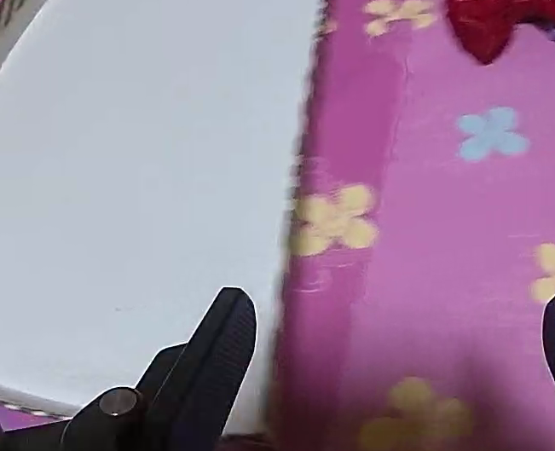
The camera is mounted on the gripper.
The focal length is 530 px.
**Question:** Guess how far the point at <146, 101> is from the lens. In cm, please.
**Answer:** 28.3 centimetres or so.

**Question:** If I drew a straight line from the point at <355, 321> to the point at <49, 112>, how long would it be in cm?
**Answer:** Around 21.3 centimetres, point to point.

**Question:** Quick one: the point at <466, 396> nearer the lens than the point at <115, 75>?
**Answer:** yes

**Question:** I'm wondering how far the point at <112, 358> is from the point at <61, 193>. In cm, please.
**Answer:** About 9.3 centimetres.

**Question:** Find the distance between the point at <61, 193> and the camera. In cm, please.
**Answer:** The camera is 25.7 centimetres from the point at <61, 193>.

